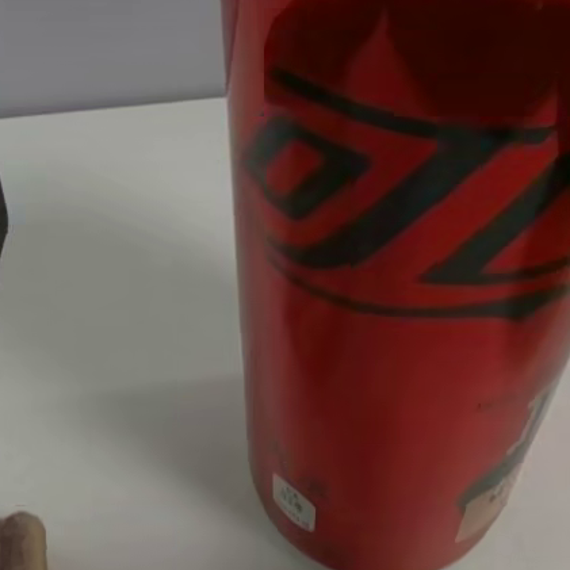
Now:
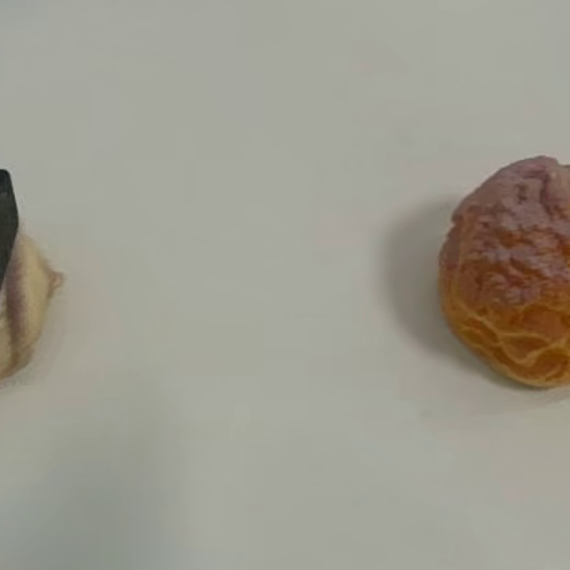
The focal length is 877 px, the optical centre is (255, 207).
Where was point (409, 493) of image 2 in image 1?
out of view
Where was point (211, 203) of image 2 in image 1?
hidden
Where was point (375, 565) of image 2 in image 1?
out of view
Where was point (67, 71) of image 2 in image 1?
[166, 231]
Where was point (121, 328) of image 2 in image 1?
out of view
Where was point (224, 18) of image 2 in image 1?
hidden
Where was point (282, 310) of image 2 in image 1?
out of view
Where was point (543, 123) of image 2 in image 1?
out of view
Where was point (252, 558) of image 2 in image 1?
out of view
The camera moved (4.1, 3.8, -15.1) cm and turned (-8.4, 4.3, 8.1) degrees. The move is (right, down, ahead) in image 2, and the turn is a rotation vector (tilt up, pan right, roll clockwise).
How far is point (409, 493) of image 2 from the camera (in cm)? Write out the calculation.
Match in image 1: out of view, so can't triangulate
Depth by eye ≈ 28.8 cm
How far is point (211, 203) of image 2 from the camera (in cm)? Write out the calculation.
Match in image 1: hidden, so can't triangulate
Depth by eye ≈ 35.9 cm
